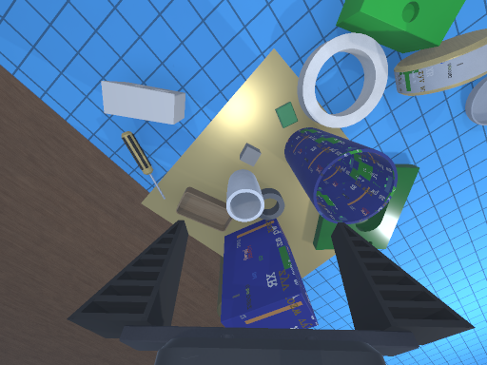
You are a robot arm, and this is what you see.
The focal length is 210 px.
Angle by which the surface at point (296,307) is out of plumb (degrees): 90°
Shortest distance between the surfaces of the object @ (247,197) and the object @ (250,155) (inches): 0.5 in
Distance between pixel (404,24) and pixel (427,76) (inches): 2.3 in
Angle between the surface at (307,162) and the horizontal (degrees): 88°
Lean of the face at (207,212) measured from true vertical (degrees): 89°
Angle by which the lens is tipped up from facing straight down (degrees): 25°
